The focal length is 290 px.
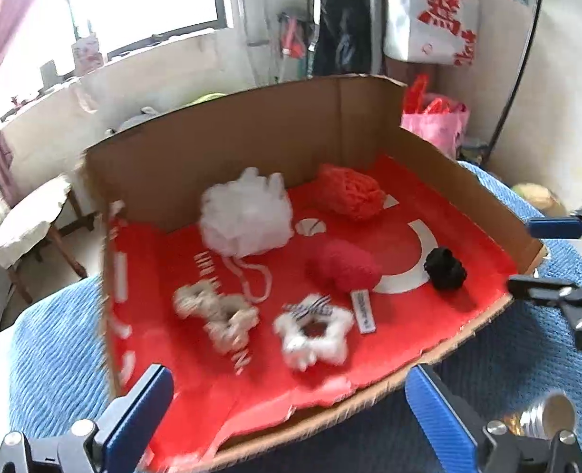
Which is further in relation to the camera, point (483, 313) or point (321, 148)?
point (321, 148)

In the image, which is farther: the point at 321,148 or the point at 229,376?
the point at 321,148

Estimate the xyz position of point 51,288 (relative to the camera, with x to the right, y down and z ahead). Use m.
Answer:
(-1.434, 0.238, 1.291)

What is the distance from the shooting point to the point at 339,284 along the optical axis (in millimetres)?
246

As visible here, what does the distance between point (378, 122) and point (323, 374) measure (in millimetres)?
317

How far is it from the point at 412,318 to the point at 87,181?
327mm

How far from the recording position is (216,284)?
0.874 ft

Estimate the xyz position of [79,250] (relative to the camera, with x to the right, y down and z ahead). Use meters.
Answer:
(-1.357, 0.033, 1.522)

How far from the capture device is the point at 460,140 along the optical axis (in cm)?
87.5

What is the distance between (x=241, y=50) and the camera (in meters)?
1.542

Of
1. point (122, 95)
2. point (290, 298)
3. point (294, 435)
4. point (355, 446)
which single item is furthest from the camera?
point (122, 95)

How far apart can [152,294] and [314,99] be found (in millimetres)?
267

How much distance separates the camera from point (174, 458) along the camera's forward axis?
13.5 cm

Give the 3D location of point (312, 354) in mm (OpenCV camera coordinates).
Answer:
(16, 85, 197)

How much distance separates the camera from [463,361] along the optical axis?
0.203 meters

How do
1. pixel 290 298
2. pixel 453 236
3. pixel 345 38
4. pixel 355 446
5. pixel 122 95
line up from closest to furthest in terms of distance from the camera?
pixel 355 446 → pixel 290 298 → pixel 453 236 → pixel 345 38 → pixel 122 95

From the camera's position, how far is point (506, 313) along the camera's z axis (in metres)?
0.232

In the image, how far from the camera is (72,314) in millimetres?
261

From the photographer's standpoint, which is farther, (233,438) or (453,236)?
(453,236)

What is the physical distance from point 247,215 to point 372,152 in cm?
22.6

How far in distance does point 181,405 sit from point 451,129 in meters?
1.007

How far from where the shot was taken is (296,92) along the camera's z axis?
0.968 ft

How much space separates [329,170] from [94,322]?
0.309 metres
